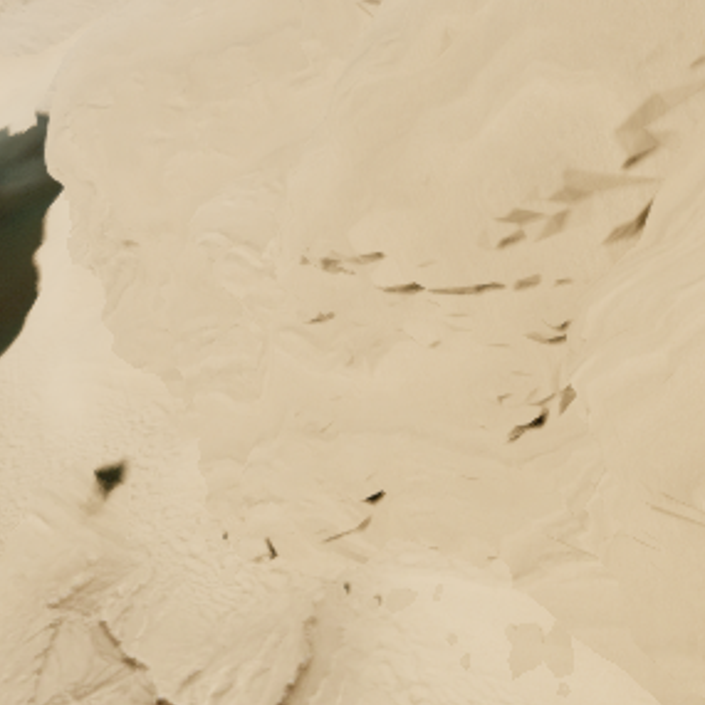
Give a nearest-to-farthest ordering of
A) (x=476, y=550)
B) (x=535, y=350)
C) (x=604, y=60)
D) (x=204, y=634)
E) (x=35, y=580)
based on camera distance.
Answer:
(x=604, y=60) → (x=535, y=350) → (x=476, y=550) → (x=204, y=634) → (x=35, y=580)

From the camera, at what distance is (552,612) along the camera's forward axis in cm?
1527

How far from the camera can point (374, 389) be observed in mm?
19182

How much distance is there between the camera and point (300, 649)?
1758 centimetres

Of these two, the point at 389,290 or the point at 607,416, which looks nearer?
the point at 607,416

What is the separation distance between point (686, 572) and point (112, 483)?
17031 millimetres

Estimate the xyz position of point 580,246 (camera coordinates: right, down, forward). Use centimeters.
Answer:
(352, -182, 1383)

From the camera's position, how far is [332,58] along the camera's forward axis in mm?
21017

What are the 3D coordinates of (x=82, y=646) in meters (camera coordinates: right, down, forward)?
(-6.76, 7.21, 19.31)

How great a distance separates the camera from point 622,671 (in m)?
14.7

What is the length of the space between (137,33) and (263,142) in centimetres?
725

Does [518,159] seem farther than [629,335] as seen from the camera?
Yes

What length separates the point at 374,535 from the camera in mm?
18944

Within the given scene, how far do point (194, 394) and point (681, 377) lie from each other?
53.6ft

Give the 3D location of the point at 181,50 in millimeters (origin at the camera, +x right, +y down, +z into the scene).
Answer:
(-5625, -9923, 24545)

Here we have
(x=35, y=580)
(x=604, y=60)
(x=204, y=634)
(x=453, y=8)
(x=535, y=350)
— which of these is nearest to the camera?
(x=604, y=60)

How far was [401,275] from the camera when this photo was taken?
16412 millimetres

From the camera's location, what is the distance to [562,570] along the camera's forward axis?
15381 mm

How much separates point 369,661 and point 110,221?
17751 millimetres

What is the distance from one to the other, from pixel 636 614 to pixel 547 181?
6314 mm

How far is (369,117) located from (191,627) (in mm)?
12247

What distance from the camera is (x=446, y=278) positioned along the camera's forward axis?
51.1ft
